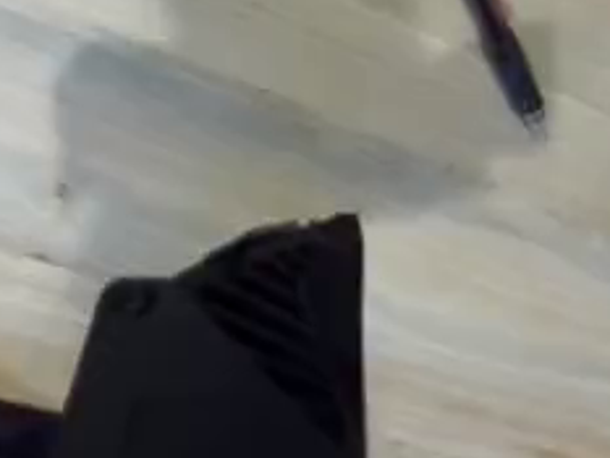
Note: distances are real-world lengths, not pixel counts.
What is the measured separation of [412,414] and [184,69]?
18.6cm

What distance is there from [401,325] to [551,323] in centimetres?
7.2

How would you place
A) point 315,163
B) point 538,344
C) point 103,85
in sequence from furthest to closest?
1. point 538,344
2. point 315,163
3. point 103,85

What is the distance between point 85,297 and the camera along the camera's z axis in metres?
0.38

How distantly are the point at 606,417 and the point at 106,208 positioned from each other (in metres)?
0.26

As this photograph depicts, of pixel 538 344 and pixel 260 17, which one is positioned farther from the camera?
pixel 538 344

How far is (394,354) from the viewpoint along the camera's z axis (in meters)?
0.42

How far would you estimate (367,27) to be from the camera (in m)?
0.36

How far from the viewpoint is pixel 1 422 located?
0.38 m

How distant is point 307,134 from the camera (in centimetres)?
37.4

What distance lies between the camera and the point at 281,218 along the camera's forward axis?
1.252 ft

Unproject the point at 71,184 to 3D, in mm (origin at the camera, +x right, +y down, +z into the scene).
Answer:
(-86, -17, 361)

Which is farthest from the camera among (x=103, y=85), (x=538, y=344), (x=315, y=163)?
(x=538, y=344)

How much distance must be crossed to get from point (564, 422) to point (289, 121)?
0.20 meters

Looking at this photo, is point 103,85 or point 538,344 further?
point 538,344

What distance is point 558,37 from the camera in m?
0.38

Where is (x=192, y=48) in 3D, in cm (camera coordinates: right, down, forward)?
(-4.1, -6.7, 35.3)

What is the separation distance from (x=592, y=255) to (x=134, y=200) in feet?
0.66

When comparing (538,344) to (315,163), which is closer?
(315,163)

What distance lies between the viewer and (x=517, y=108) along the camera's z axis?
38.5 cm

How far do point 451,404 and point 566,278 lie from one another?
0.252 ft

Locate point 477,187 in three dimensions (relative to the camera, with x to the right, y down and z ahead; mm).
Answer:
(73, -18, 397)

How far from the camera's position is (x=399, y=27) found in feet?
1.20
